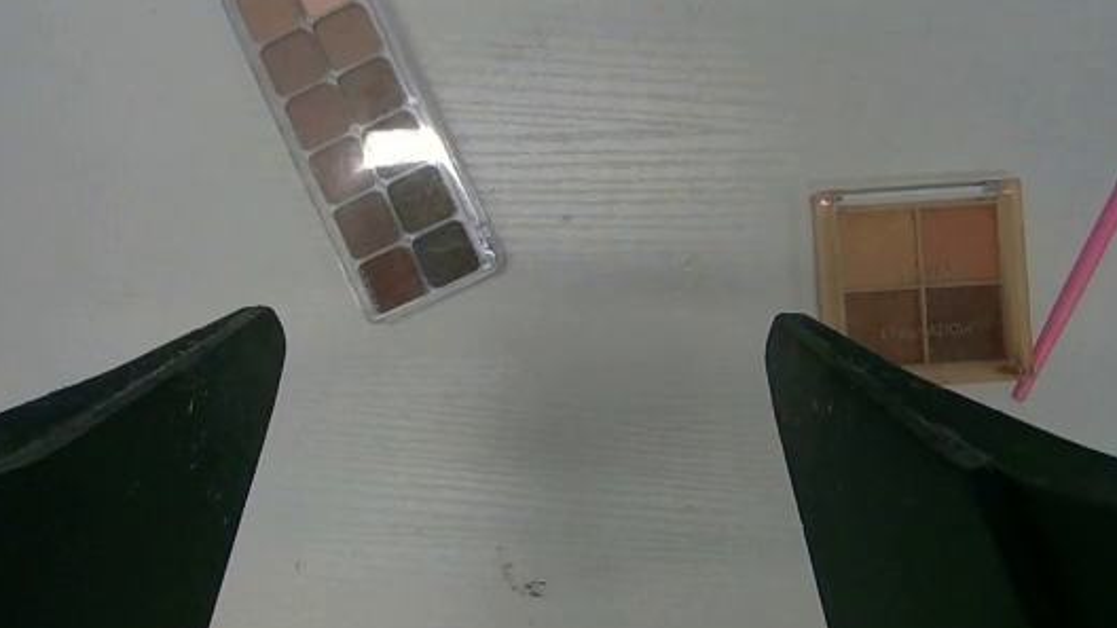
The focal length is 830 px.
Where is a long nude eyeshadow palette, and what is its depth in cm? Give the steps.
Position in the image: (362, 127)
Edges: (293, 161), (431, 96)
Apparent size = √((431 − 293)² + (161 − 96)²) = 153 px
Actual size ≈ 5.4 cm
Distance from the camera = focal length × actual size / apparent size = 830 × 5.4 / 153 = 29.3 cm
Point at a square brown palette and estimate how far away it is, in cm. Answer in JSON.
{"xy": [921, 278], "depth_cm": 27.4}
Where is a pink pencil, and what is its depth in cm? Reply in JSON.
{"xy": [1096, 242], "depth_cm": 27.5}
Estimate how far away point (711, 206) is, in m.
0.28
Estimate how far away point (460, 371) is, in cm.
28.8
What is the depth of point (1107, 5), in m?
0.28
